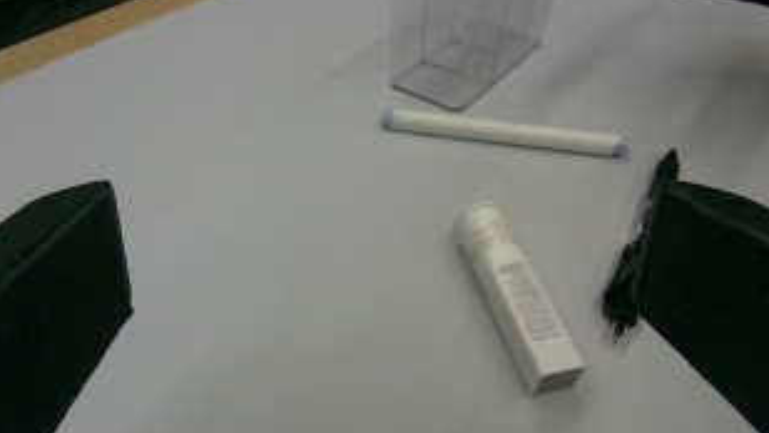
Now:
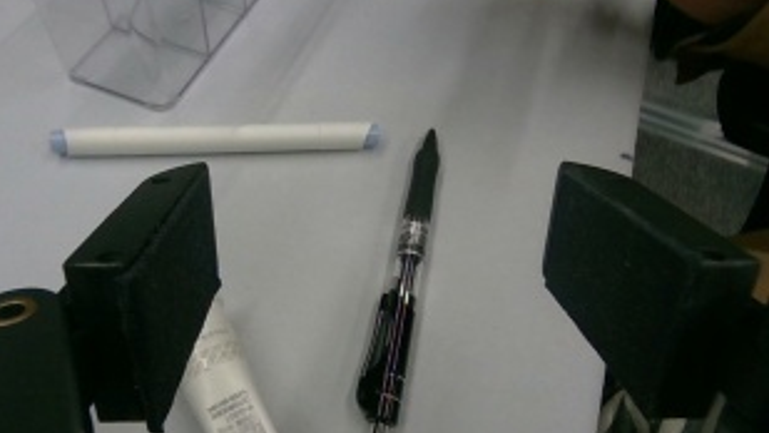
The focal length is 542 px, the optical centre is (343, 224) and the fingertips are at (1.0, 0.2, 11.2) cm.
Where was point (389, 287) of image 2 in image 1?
[632, 240]
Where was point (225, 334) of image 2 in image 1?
[509, 228]
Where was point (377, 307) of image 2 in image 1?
[620, 252]
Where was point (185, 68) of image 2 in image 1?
[474, 89]
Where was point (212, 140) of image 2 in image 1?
[496, 131]
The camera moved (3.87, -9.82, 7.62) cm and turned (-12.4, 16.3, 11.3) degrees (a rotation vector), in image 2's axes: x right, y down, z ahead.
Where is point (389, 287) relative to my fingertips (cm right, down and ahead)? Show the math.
Same point in image 1: (632, 240)
Lens distortion: small
Without the rotation = (632, 240) rotated by (12.4, -16.3, -11.3) degrees = (448, 87)
Parallax in y = 87 - 287 = -200 px
Pixels from centre = 87 - 224 = -137 px
Depth = (focal length * move down - pixels from centre * move ahead) / parallax = (542 * (-9.82) - (-137) * 7.62) / (-200) = (-5322.44 - (-1043.94)) / (-200) = -4278.5 / (-200) = 21.4 cm
Right of the camera = (x - centre x) * depth / focal length = (389 - 343) * 21.4 / 542 = 1.8 cm
Down from the camera = (y - centre y) * depth / focal length = (287 - 224) * 21.4 / 542 = 2.5 cm
Offset = (right, down, depth) - fingertips = (1.8, 2.5, 21.4) - (1.0, 0.2, 11.2) = (0.8, 2.3, 10.2) cm
Would the fingertips close on that exact spot? no
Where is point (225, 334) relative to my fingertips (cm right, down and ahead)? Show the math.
Same point in image 1: (509, 228)
Lens distortion: small
Without the rotation = (509, 228) rotated by (12.4, -16.3, -11.3) degrees = (339, 94)
Parallax in y = 94 - 334 = -240 px
Pixels from centre = 94 - 224 = -130 px
Depth = (focal length * move down - pixels from centre * move ahead) / parallax = (542 * (-9.82) - (-130) * 7.62) / (-240) = (-5322.44 - (-990.6)) / (-240) = -4331.84 / (-240) = 18.0 cm
Right of the camera = (x - centre x) * depth / focal length = (225 - 343) * 18.0 / 542 = -3.9 cm
Down from the camera = (y - centre y) * depth / focal length = (334 - 224) * 18.0 / 542 = 3.7 cm
Offset = (right, down, depth) - fingertips = (-3.9, 3.7, 18.0) - (1.0, 0.2, 11.2) = (-4.9, 3.5, 6.8) cm
Would the fingertips close on that exact spot? no
